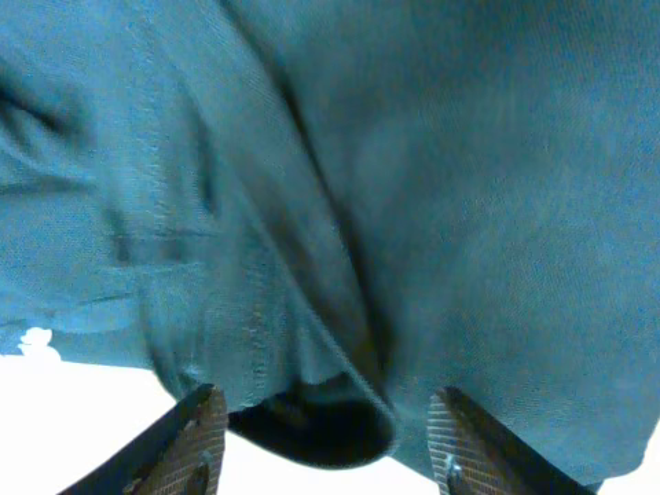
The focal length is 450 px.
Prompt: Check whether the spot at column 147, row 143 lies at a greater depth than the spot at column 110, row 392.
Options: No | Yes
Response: No

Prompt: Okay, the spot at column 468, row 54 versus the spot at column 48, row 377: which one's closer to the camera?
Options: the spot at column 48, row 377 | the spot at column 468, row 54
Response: the spot at column 468, row 54

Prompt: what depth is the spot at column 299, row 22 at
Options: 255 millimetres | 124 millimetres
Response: 124 millimetres

